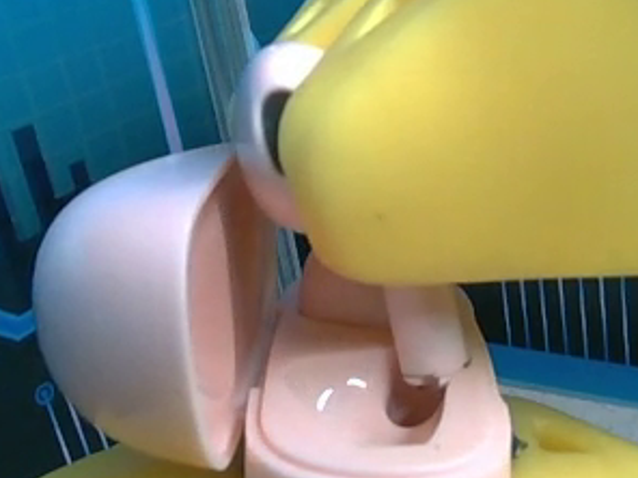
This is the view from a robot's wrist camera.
Question: Tell me the width of the lid @ (156, 268) in the real world.
[1] 0.020 metres
[2] 0.010 metres
Answer: 1

